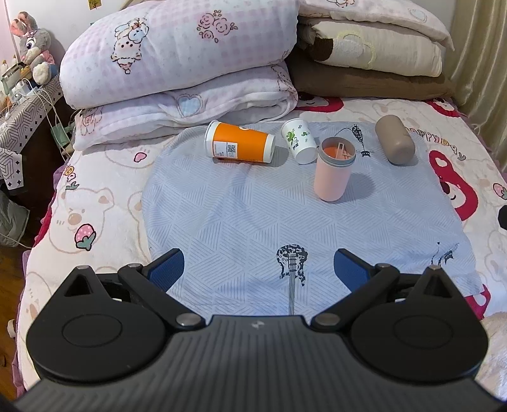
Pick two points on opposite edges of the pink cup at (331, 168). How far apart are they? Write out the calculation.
Physical size ≈ 5.8 cm
Edges: (316, 167), (351, 171)
Size in pixels = √((351 − 316)² + (171 − 167)²) = 35 px
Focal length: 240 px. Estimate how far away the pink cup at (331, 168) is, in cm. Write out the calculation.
Distance = focal length × physical size ÷ size in pixels = 240 × 5.8 ÷ 35 = 39.8 cm
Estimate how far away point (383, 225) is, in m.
0.392
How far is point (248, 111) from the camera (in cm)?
58.3
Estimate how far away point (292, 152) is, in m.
0.479
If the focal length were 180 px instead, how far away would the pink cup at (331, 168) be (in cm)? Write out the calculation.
Distance = focal length × physical size ÷ size in pixels = 180 × 5.8 ÷ 35 = 29.8 cm
